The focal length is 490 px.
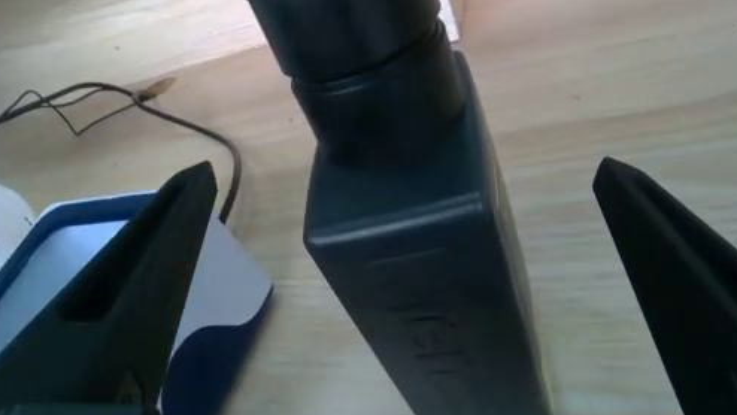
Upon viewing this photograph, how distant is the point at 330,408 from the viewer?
0.560 feet

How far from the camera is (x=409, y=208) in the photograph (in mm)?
74

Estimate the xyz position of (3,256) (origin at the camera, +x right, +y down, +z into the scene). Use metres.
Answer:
(-0.232, 0.031, 0.311)

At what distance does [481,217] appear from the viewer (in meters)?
0.071

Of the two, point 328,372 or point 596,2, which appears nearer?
point 328,372

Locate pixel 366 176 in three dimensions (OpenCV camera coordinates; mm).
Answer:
(0, -5, 83)

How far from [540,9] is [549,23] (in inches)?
0.86

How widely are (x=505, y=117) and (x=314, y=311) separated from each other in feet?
0.454

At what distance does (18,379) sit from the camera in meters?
0.066

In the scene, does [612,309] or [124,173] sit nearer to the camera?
[612,309]

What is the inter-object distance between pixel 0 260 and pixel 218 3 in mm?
293

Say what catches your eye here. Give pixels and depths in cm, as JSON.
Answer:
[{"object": "black bottle", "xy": [405, 226], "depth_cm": 7.4}]

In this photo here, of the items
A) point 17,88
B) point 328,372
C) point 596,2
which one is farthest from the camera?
point 17,88

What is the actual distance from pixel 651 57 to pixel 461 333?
22.0cm

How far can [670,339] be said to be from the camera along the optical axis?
0.299 ft

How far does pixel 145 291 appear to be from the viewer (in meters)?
0.083

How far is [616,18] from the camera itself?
27.7 cm

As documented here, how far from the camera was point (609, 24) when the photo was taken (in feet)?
0.905
